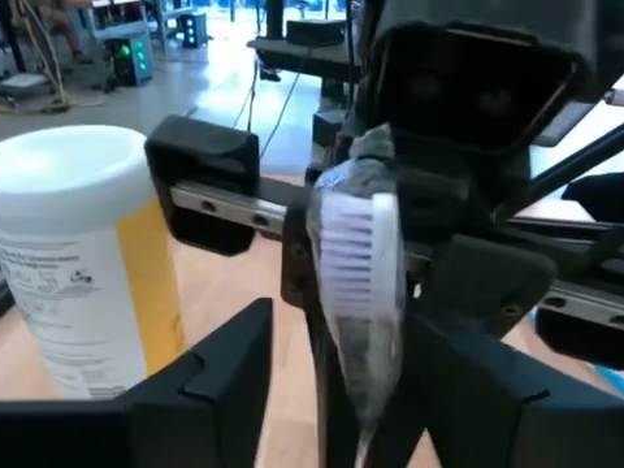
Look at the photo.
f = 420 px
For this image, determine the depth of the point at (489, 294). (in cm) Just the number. 11.4
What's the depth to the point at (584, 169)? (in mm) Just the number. 496
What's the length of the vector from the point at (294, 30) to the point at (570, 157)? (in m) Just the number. 0.746
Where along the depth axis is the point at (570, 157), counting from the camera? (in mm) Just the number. 502
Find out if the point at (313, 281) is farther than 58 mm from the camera yes
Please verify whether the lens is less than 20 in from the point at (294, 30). no
